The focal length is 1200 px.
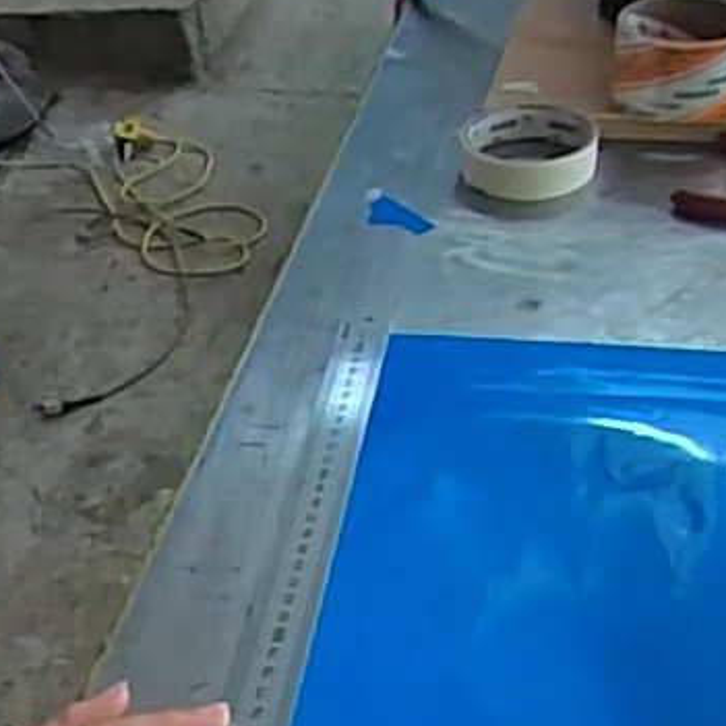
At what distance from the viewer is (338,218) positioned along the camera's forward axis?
75.7 cm

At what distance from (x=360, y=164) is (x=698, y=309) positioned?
0.261 m

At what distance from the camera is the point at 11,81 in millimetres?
2609

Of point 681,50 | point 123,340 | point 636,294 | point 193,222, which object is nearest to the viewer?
point 636,294

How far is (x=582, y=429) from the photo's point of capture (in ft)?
1.916

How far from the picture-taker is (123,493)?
163.7 centimetres

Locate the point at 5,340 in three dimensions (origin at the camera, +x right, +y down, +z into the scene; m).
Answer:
(-0.581, -0.037, 1.924)

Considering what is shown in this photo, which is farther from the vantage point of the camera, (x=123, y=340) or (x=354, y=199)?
(x=123, y=340)

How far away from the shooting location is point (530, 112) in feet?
2.615

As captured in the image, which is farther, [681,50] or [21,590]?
[21,590]

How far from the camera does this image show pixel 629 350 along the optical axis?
62.3 centimetres

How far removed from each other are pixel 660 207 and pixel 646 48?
0.333 feet

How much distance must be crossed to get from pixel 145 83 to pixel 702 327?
2170 millimetres

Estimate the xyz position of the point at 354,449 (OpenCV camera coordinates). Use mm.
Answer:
(-4, 42, 577)

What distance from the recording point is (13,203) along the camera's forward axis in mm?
2275

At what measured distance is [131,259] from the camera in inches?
83.00

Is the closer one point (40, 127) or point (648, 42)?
point (648, 42)

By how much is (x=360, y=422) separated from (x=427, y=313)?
0.096m

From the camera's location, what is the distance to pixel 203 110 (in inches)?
100.32

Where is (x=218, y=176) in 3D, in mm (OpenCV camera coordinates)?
(-271, -342, 2255)

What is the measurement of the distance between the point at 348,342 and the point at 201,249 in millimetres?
1508

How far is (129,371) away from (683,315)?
1331 mm

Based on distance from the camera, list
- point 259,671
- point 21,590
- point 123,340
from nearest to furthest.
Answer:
point 259,671
point 21,590
point 123,340
